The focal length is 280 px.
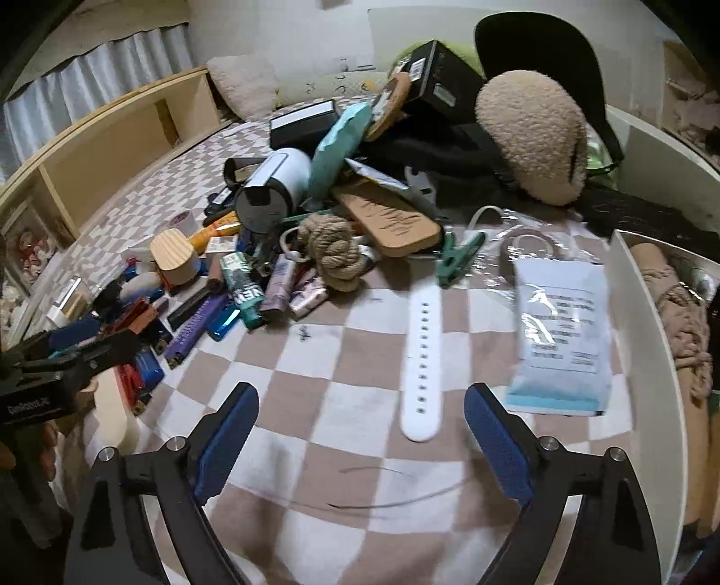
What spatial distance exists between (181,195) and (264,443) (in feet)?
1.744

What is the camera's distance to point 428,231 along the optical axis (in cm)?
17.8

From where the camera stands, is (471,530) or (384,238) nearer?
(471,530)

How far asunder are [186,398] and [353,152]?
10.54 inches

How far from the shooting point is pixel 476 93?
22.9 cm

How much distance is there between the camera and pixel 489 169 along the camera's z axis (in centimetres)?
20.3

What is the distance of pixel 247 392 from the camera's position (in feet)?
0.334

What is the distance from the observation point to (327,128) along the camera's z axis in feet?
0.931

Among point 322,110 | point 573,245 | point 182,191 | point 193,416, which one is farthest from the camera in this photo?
point 182,191

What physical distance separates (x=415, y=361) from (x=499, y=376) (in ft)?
0.161

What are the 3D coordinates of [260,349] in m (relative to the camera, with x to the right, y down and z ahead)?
(-0.070, 0.028, 0.180)

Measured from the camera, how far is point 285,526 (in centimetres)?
10.1

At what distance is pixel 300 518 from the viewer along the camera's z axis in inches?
4.09

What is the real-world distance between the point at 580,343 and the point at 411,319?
0.352 ft

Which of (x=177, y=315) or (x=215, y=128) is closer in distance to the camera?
(x=177, y=315)

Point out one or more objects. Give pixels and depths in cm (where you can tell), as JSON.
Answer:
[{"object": "white watch strap", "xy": [423, 356], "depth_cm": 15.5}, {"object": "rope knot", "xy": [332, 247]}, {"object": "green clip", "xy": [458, 259], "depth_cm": 18.3}, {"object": "white container", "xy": [644, 341]}, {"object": "white sealed packet", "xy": [562, 332], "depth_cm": 12.6}, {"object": "fluffy beige cushion", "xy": [535, 135], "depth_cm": 17.9}]

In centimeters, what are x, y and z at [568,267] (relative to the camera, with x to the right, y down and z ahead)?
(13.3, -2.8, 14.2)

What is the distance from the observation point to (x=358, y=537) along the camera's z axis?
9.5 cm
